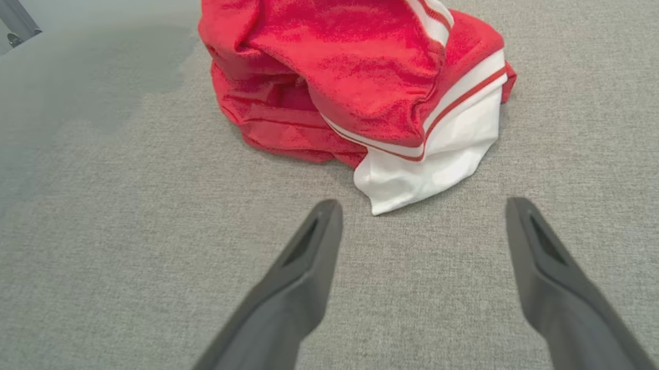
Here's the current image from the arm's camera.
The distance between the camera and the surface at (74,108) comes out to 397 millimetres.
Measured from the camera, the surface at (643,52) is 253 millimetres away.
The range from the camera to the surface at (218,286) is 236 millimetres.
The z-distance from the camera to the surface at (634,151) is 206 millimetres.
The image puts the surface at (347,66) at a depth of 199 millimetres.
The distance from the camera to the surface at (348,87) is 198 millimetres.
